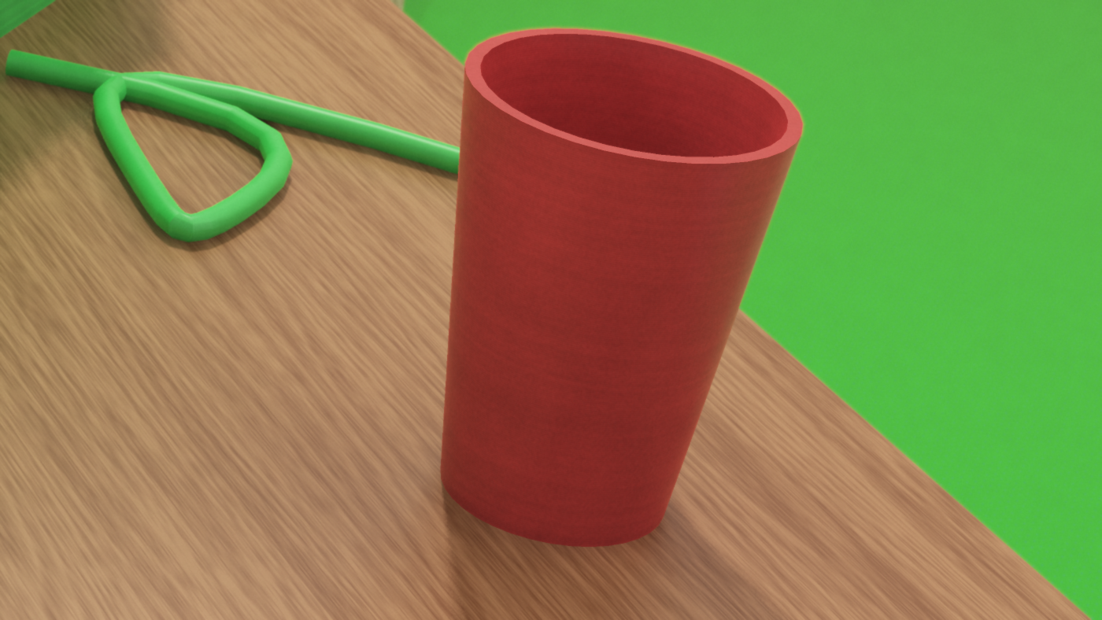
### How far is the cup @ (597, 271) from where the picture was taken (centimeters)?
61.7 cm from the camera.

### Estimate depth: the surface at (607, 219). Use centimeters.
The camera is 61.1 cm from the surface at (607, 219).

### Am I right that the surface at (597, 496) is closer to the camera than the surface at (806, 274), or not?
Yes.

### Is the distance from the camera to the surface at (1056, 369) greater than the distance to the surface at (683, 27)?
No.

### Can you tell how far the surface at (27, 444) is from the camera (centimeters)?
Looks like 64.7 cm.

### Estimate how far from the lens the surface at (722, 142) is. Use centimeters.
The surface at (722, 142) sits about 65.9 cm away.

